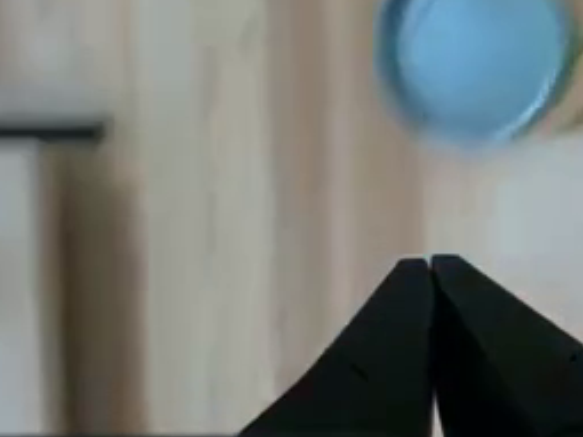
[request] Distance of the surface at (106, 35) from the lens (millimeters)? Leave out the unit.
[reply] 417
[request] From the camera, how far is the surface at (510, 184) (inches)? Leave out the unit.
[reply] 10.9
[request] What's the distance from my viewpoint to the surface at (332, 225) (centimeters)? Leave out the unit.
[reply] 33.3
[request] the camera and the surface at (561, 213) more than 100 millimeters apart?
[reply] Yes
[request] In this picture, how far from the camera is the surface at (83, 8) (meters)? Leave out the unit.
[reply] 0.427
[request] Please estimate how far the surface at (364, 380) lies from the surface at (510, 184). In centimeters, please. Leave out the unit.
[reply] 22.4
